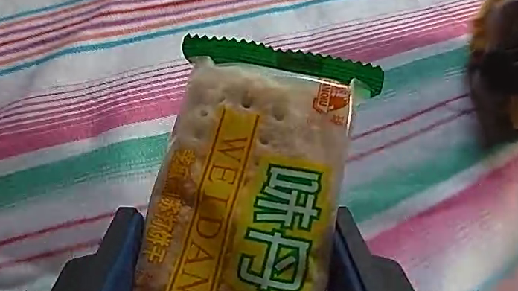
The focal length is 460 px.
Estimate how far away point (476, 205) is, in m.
0.164
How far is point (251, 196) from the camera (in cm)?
10.7
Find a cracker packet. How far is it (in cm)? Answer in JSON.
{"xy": [231, 280], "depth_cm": 9.8}
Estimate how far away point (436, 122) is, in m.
0.186
